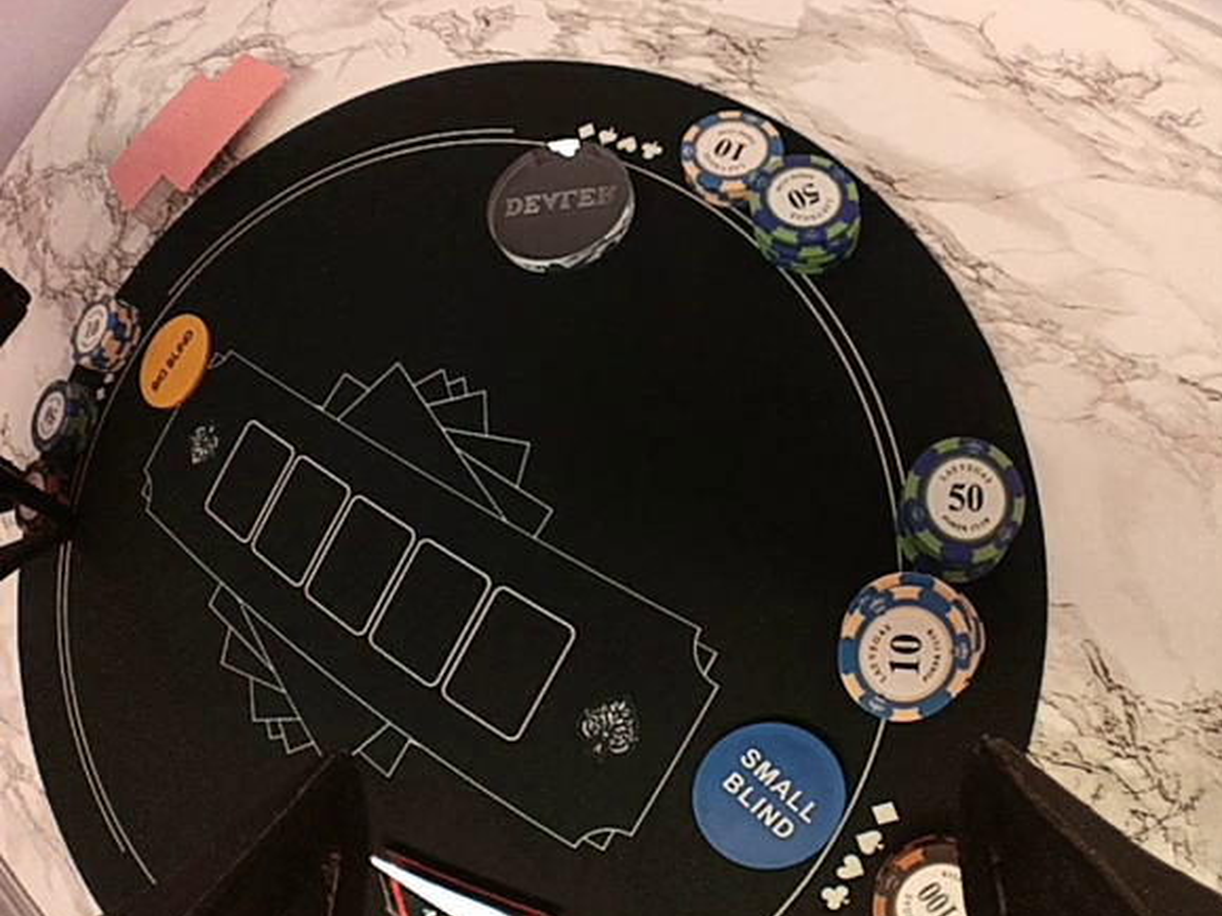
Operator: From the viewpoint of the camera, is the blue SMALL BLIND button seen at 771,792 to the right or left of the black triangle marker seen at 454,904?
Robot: right
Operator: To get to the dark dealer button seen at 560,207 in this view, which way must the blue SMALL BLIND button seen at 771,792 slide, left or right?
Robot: left
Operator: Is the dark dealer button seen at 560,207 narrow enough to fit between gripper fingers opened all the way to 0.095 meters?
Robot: yes
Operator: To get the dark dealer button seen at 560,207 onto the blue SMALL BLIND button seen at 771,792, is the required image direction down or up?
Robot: down
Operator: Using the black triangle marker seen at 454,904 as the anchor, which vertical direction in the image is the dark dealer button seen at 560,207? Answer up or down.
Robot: up
